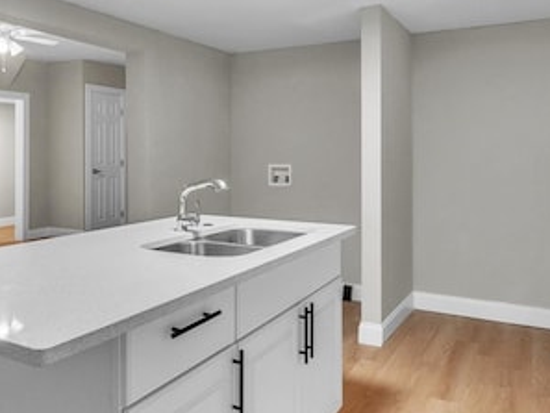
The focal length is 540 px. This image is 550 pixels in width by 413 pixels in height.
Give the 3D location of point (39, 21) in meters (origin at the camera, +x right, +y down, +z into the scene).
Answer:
(-1.46, -1.15, 3.17)

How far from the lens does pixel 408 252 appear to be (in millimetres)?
4469

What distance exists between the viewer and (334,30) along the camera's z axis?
4.34 meters

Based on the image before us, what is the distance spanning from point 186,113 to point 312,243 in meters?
2.81

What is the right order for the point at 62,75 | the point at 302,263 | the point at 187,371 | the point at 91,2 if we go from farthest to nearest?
1. the point at 62,75
2. the point at 91,2
3. the point at 302,263
4. the point at 187,371

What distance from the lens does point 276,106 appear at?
511cm

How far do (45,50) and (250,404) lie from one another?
18.6 ft

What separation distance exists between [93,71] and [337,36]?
12.8 ft

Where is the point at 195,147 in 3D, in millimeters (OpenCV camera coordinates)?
(-722, -540, 4780)

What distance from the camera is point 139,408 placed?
1.29 metres

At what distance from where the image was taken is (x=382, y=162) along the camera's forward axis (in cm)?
368

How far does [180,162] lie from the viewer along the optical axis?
4585 mm

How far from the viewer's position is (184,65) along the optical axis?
4.59 meters

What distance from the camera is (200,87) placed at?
483 centimetres

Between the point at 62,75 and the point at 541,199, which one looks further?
the point at 62,75

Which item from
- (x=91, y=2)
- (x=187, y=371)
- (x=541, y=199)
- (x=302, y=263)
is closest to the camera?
(x=187, y=371)

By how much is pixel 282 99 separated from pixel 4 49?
267cm

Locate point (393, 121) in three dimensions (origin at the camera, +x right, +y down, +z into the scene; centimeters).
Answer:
(84, -62, 392)

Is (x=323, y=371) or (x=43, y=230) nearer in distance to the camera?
(x=323, y=371)

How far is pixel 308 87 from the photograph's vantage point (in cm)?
497

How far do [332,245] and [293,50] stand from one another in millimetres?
2976

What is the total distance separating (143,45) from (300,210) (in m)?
2.06

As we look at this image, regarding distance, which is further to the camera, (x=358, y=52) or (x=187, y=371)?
(x=358, y=52)
